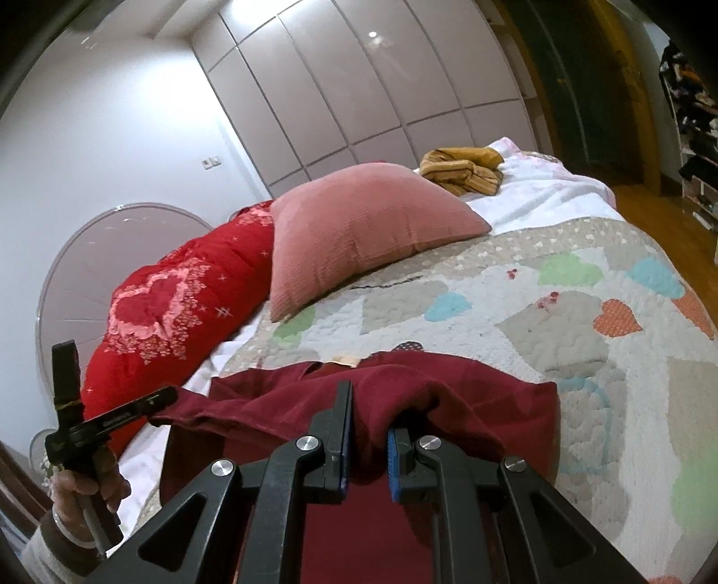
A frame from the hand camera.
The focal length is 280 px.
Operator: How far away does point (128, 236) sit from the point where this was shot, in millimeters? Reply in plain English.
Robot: Seen from the camera, point (128, 236) lies at a depth of 1070 mm.
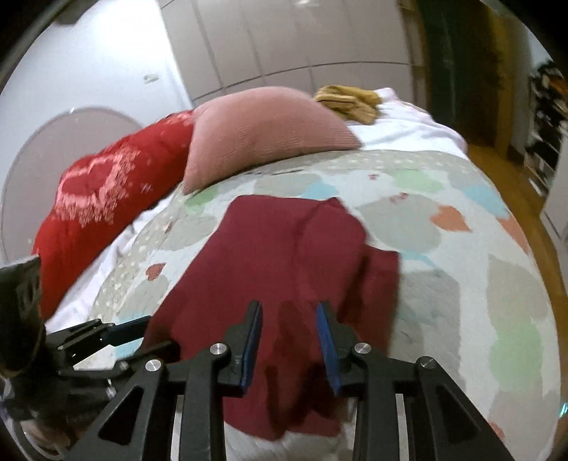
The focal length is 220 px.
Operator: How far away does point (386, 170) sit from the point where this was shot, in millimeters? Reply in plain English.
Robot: Seen from the camera, point (386, 170) lies at a depth of 361 mm.
